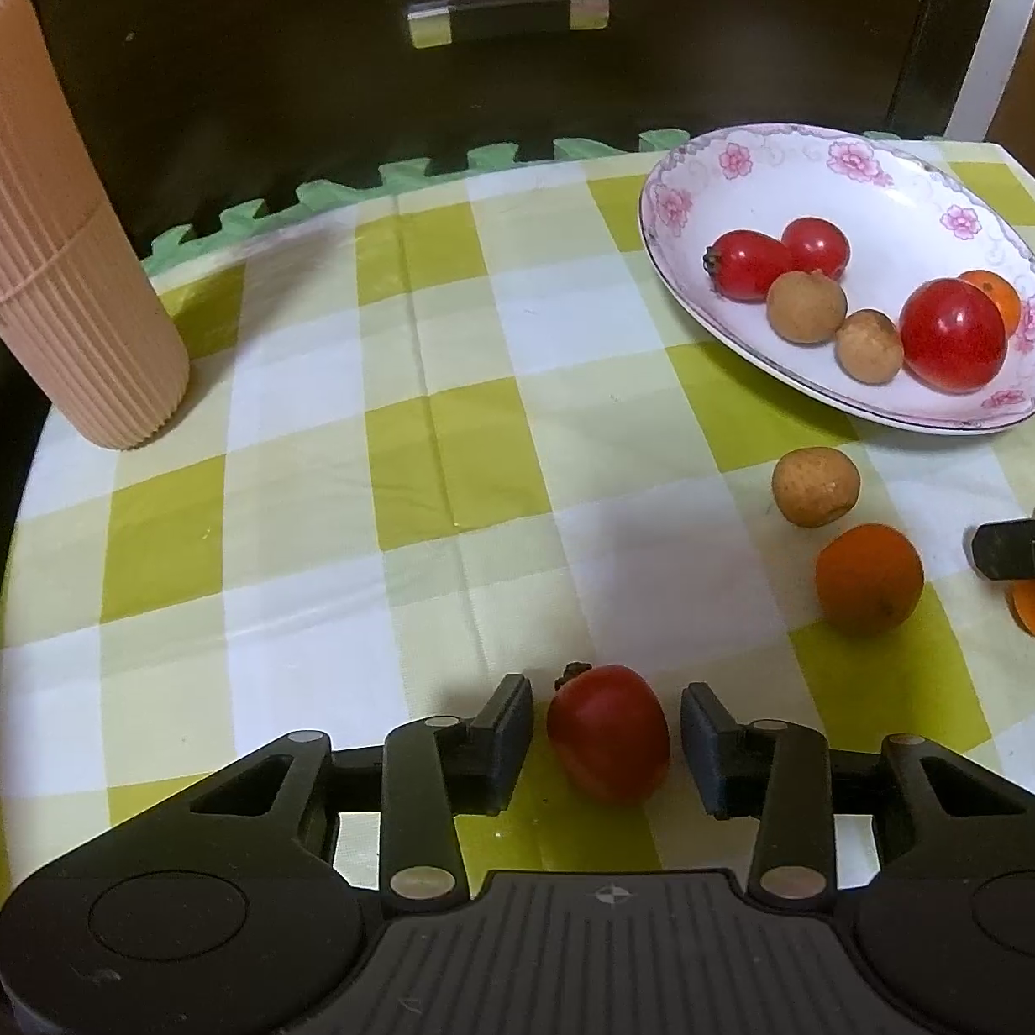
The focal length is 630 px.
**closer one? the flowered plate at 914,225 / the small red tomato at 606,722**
the small red tomato

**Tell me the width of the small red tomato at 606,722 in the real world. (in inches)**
1.1 inches

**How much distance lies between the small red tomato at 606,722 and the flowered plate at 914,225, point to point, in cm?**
27.0 centimetres

